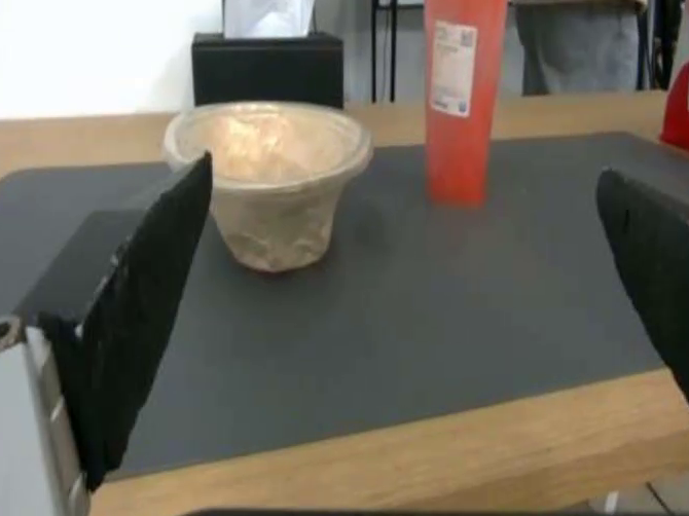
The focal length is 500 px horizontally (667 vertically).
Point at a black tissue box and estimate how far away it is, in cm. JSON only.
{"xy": [288, 70], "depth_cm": 66.1}
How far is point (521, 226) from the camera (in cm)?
43.2
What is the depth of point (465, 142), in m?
0.45
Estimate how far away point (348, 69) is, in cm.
302.3
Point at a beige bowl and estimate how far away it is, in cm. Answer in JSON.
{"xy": [288, 157], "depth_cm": 44.8}
